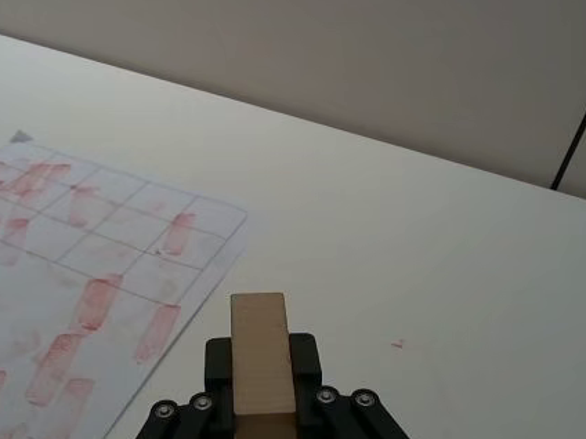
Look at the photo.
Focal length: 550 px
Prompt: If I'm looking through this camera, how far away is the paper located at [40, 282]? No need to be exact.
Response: 28 cm

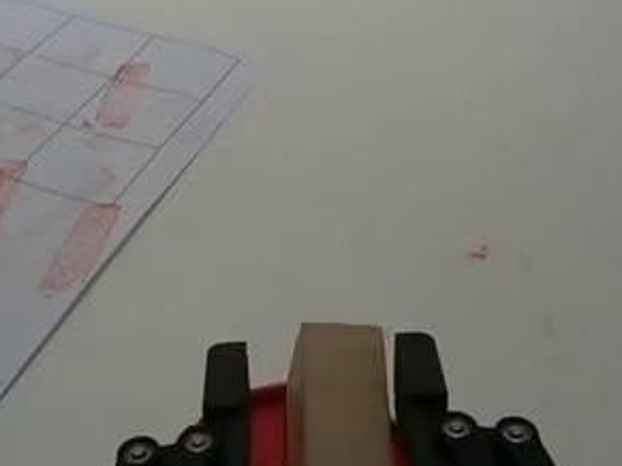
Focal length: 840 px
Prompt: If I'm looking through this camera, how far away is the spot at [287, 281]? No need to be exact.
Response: 25 cm

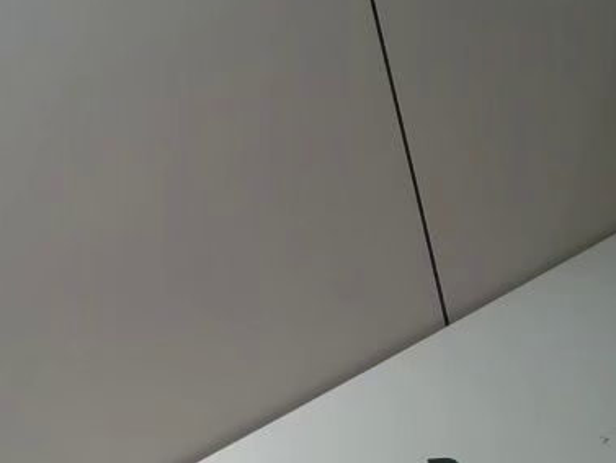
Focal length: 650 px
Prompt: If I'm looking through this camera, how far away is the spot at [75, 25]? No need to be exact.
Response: 41 cm

